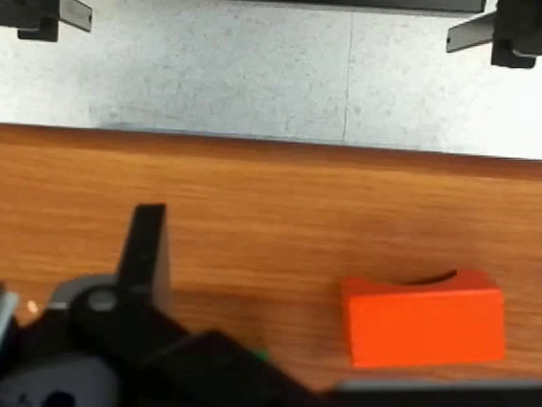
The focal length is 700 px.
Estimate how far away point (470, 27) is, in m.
0.470
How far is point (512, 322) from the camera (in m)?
0.316
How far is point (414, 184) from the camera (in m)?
0.312
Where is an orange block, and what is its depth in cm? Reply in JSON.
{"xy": [427, 323], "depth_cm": 29.2}
